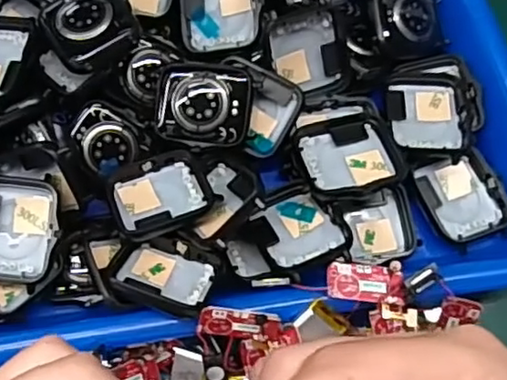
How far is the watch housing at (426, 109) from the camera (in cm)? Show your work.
Edge pixels: (387, 117), (465, 117)
True span ≈ 3.6 cm
Apparent span = 465 - 387 = 78 px
Focal length ≈ 620 px
Depth = focal length · true span / apparent span = 620 · 3.6 / 78 = 28.6 cm
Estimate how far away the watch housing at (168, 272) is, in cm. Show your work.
Edge pixels: (117, 258), (210, 289)
True span ≈ 3.9 cm
Apparent span = √((210 - 117)² + (289 - 258)²) = 98 px
Depth = focal length · true span / apparent span = 620 · 3.9 / 98 = 24.7 cm
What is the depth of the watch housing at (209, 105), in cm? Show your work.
Edge pixels: (155, 105), (251, 105)
True span ≈ 4.2 cm
Apparent span = 251 - 155 = 96 px
Depth = focal length · true span / apparent span = 620 · 4.2 / 96 = 27.1 cm
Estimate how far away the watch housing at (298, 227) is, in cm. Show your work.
Edge pixels: (261, 247), (329, 214)
True span ≈ 3.2 cm
Apparent span = √((329 - 261)² + (247 - 214)²) = 76 px
Depth = focal length · true span / apparent span = 620 · 3.2 / 76 = 26.1 cm
